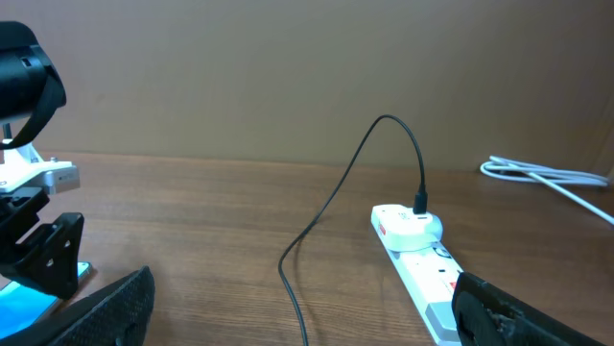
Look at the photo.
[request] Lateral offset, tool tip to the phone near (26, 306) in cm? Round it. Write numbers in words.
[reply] Left: twenty-seven centimetres
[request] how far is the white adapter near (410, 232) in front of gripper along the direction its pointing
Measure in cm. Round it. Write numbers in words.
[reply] Twenty-two centimetres
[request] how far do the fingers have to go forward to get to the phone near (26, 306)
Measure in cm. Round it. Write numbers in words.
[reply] Fifteen centimetres
